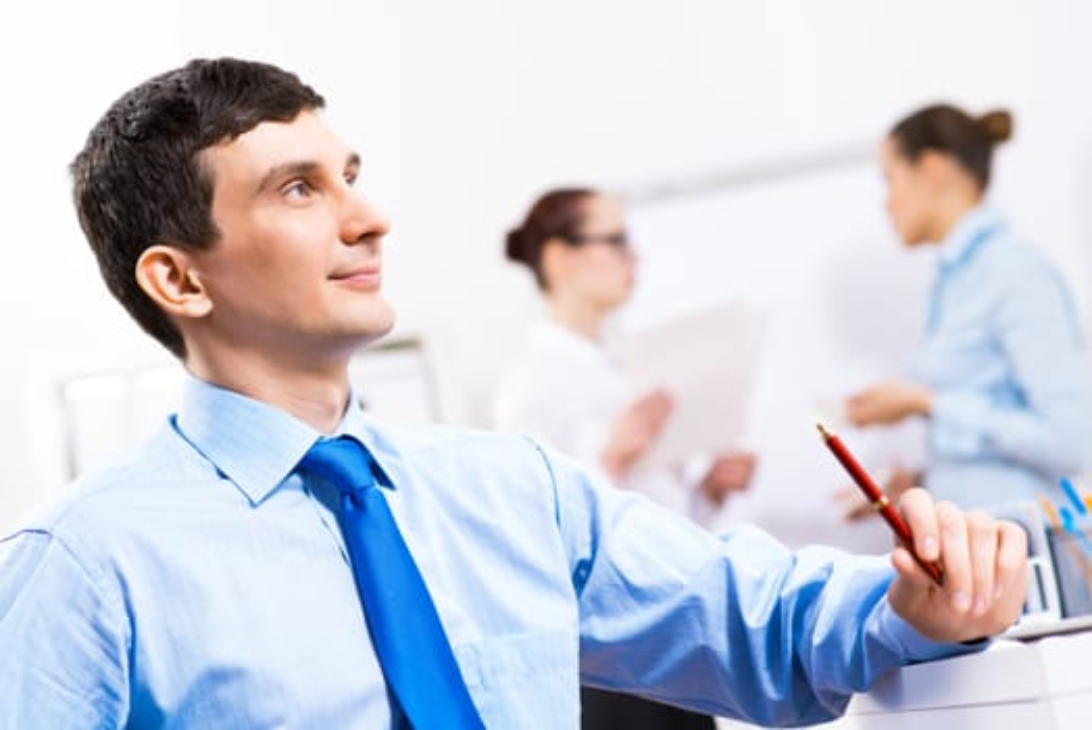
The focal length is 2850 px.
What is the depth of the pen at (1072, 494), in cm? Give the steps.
Opposite edges: (1060, 478), (1087, 515)
Real size across the line of sight ~ 3.8 cm
Apparent size = sqrt((1087 - 1060)**2 + (515 - 478)**2) = 46 px
Depth = focal length * real size / apparent size = 2850 * 3.8 / 46 = 235.4 cm
